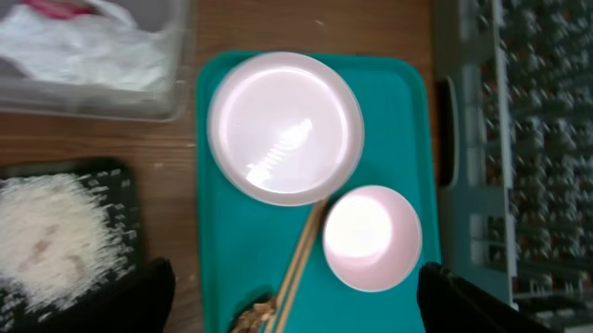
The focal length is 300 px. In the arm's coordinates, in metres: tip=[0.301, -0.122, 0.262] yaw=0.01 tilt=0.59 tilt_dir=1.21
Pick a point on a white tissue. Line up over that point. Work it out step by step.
White tissue: at (91, 50)
Going straight down, the gripper lands at: (241, 215)
Gap right in the picture ≈ -0.159 m
Gap up in the picture ≈ 0.173 m
Picture right, in the arm's axes = (cos(yaw), sin(yaw)) = (cos(0.01), sin(0.01)) = (1.000, 0.010)
Picture up, in the arm's axes = (-sin(yaw), cos(yaw)) = (-0.010, 1.000)
Move = gap right × picture right + gap up × picture up = -0.159 × (1.000, 0.010) + 0.173 × (-0.010, 1.000) = (-0.161, 0.171) m
Goal = tip + move = (0.301, -0.122) + (-0.161, 0.171) = (0.140, 0.049) m
Distance to move = √((-0.161)² + 0.171²) = 0.235 m
Already lined up (within 0.02 m)? 0.235 ≥ 0.02, so no
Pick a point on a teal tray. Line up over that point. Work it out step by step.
Teal tray: at (250, 229)
Going straight down, the gripper lands at: (241, 215)
Gap right in the picture ≈ 0.011 m
Gap up in the picture ≈ -0.016 m
Picture right, in the arm's axes = (cos(yaw), sin(yaw)) = (cos(0.01), sin(0.01)) = (1.000, 0.010)
Picture up, in the arm's axes = (-sin(yaw), cos(yaw)) = (-0.010, 1.000)
Move = gap right × picture right + gap up × picture up = 0.011 × (1.000, 0.010) + (-0.016) × (-0.010, 1.000) = (0.011, -0.016) m
Goal = tip + move = (0.301, -0.122) + (0.011, -0.016) = (0.312, -0.138) m
Distance to move = √(0.011² + (-0.016)²) = 0.019 m
Already lined up (within 0.02 m)? 0.019 < 0.02, so yes
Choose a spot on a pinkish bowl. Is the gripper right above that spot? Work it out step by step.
Pinkish bowl: at (372, 230)
Going straight down, the gripper lands at: (241, 215)
Gap right in the picture ≈ 0.166 m
Gap up in the picture ≈ -0.021 m
Picture right, in the arm's axes = (cos(yaw), sin(yaw)) = (cos(0.01), sin(0.01)) = (1.000, 0.010)
Picture up, in the arm's axes = (-sin(yaw), cos(yaw)) = (-0.010, 1.000)
Move = gap right × picture right + gap up × picture up = 0.166 × (1.000, 0.010) + (-0.021) × (-0.010, 1.000) = (0.166, -0.019) m
Goal = tip + move = (0.301, -0.122) + (0.166, -0.019) = (0.467, -0.141) m
Distance to move = √(0.166² + (-0.019)²) = 0.167 m
Lined up (within 0.02 m)? 0.167 ≥ 0.02, so no
